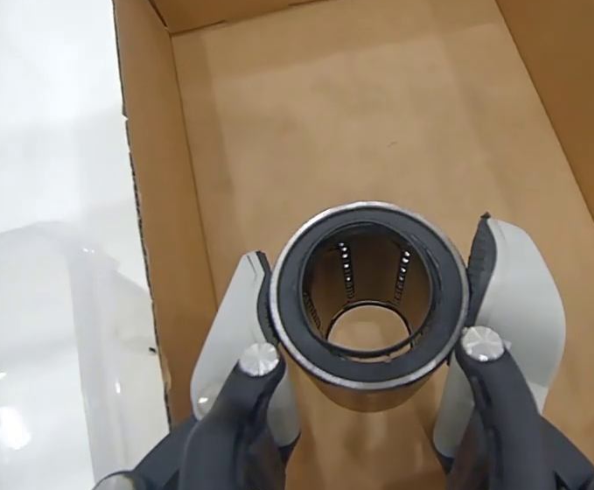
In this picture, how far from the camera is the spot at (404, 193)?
215 mm, roughly.
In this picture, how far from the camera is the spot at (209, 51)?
260 mm, roughly.
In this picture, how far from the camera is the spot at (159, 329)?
150 mm, roughly.
